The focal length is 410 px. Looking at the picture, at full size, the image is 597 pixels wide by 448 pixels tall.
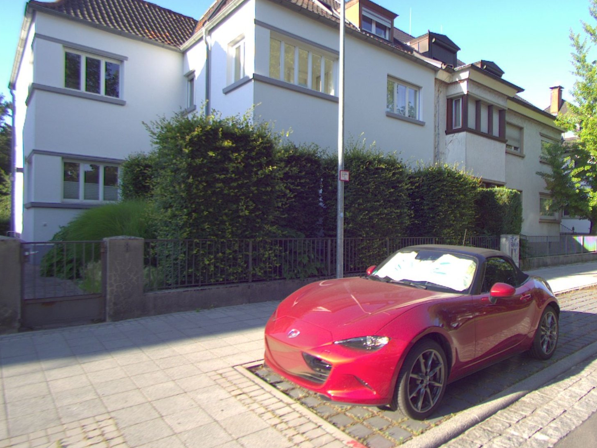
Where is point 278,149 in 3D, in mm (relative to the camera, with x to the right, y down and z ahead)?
(-419, -1532, 8846)

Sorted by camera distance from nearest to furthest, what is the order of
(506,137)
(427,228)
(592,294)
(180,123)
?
1. (180,123)
2. (592,294)
3. (427,228)
4. (506,137)

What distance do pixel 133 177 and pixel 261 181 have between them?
4920mm

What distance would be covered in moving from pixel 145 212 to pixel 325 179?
13.4 feet

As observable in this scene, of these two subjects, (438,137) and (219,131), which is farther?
(438,137)

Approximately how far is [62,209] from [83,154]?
5.44ft

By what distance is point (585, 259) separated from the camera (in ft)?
53.9

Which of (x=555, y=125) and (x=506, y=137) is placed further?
(x=555, y=125)

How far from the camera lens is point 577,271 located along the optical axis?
12423 mm

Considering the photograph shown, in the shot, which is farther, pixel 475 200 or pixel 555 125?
pixel 555 125

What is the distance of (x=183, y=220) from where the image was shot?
653cm

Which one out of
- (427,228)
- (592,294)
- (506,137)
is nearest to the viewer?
(592,294)

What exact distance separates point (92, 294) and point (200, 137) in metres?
2.70

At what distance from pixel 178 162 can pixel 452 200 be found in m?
7.69

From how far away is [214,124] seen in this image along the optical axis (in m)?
6.81

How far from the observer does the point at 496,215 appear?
13039 millimetres

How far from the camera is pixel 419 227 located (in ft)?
36.6

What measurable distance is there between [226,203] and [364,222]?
3.34 m

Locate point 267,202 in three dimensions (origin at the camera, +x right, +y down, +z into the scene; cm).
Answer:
(-54, -38, 736)

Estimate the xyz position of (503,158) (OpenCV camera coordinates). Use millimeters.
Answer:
(8520, -2614, 16510)

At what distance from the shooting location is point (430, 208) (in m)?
10.8

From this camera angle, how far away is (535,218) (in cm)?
2033

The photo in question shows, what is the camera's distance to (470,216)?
12.5 m
